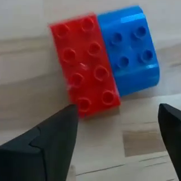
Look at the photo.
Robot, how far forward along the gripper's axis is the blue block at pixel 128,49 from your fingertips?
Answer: 18 mm
